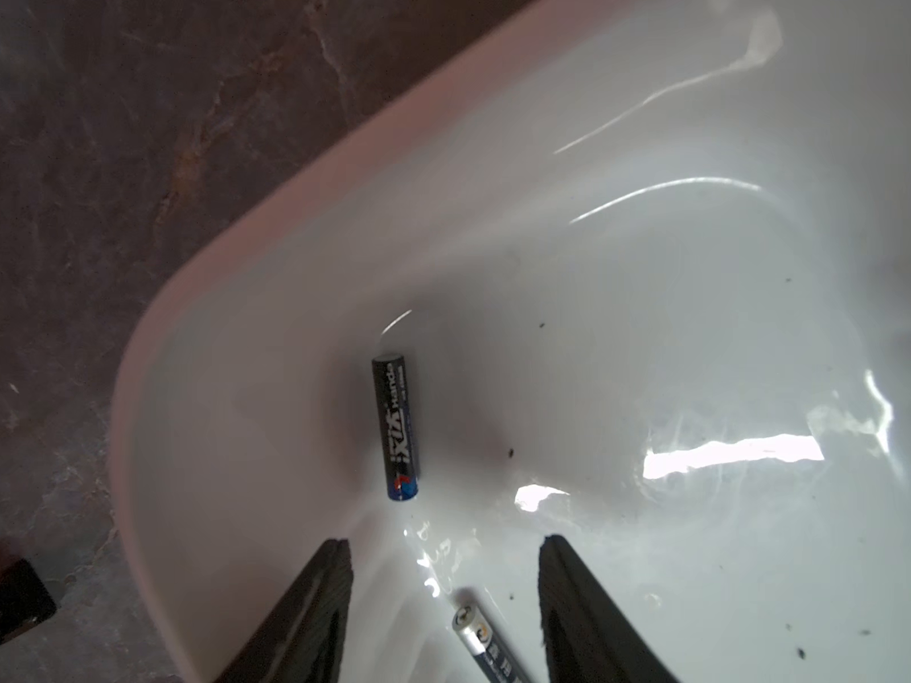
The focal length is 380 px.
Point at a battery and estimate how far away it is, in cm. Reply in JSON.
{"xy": [388, 366], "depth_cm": 11.2}
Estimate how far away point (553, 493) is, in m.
0.115
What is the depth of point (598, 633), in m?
0.064
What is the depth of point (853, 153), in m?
0.081
